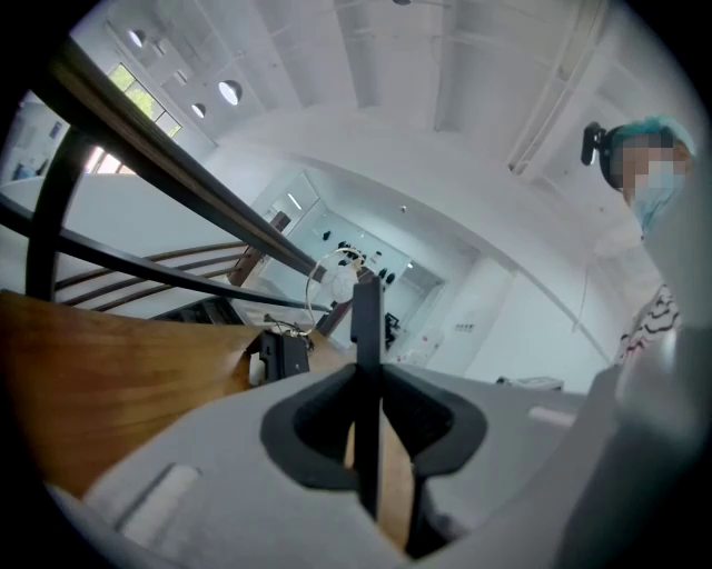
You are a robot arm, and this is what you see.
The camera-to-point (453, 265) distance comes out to 3.46 meters.
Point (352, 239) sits 3.97 meters from the camera.
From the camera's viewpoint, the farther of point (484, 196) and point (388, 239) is point (388, 239).
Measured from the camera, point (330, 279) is 0.56 meters away.
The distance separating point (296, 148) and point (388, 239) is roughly 2.60 meters.
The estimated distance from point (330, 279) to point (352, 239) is 3.56 meters.
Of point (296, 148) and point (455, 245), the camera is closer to point (296, 148).
